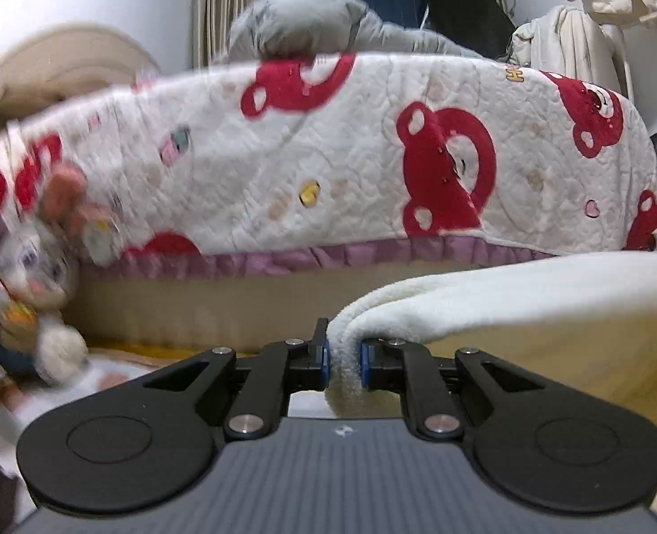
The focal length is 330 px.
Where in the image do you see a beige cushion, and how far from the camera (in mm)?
(231, 299), 625 mm

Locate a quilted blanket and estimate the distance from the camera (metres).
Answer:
[360, 165], 0.534 metres

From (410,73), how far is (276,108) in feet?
0.815

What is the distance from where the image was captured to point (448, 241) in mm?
537

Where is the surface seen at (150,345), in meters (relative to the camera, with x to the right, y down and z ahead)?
(-0.395, 0.178, 0.655)

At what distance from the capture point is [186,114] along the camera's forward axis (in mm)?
544

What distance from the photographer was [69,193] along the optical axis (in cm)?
48.2

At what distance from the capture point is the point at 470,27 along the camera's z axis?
1506 millimetres

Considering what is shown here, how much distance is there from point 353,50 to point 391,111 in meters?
0.205

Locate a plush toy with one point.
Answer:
[34,277]

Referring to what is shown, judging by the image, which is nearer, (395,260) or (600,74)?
(395,260)

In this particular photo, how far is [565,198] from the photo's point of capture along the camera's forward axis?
536 millimetres

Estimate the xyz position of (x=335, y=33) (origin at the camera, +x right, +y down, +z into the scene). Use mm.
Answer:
(9, -462, 549)

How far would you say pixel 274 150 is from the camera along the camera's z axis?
0.539 m

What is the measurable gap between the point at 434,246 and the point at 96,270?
2.258 feet

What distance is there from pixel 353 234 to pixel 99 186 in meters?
0.520

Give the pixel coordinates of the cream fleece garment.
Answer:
(539, 313)

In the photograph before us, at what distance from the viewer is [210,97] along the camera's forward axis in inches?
21.33

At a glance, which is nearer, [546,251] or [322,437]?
[322,437]

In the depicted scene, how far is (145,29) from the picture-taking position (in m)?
1.332
